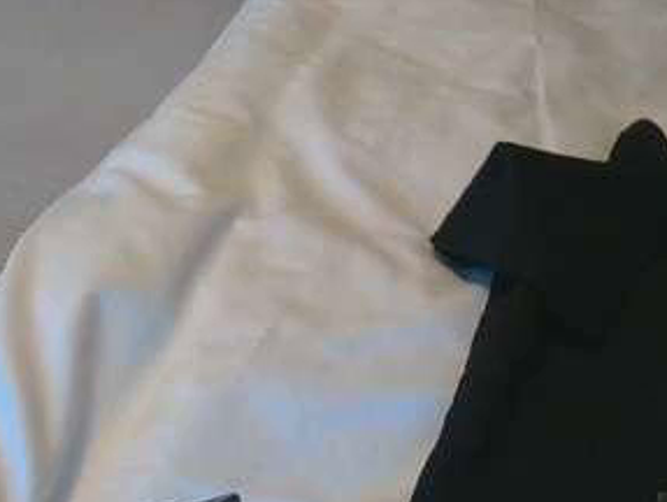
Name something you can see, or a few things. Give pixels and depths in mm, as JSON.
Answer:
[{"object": "white duvet", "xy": [259, 270], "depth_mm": 493}]

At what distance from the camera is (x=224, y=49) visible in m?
0.828

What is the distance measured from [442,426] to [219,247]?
17.6 centimetres

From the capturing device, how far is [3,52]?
1.207 m

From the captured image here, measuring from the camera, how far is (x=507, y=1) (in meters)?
1.072

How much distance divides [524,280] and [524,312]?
23 mm

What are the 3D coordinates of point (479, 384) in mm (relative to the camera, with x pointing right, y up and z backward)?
(66, -61, -409)

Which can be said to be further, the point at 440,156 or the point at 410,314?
the point at 440,156

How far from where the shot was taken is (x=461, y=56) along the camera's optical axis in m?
0.873

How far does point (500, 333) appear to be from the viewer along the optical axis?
437 millimetres

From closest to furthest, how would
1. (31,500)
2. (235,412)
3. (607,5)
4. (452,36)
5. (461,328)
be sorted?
(31,500), (235,412), (461,328), (452,36), (607,5)

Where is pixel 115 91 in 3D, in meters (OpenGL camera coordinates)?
(-0.263, 0.192, -1.148)

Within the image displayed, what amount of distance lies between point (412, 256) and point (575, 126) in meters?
0.286

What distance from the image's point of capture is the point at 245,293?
1.554ft

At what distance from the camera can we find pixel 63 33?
4.268ft

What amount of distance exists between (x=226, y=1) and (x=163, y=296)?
3.890 feet

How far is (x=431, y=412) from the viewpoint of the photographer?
406 mm

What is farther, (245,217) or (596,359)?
(245,217)
